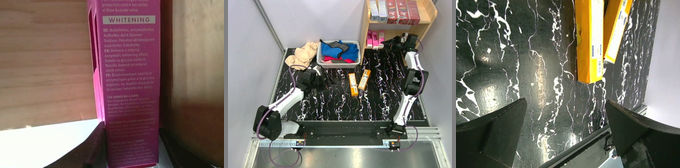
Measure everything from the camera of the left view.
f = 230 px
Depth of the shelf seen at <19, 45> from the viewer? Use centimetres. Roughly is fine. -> 24 cm
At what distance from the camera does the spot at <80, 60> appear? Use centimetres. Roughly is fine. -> 25 cm
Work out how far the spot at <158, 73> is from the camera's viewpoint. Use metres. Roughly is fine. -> 0.13 m
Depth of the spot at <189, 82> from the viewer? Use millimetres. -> 107 mm
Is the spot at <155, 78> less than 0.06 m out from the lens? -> no
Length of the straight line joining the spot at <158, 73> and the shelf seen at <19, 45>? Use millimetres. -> 171 mm
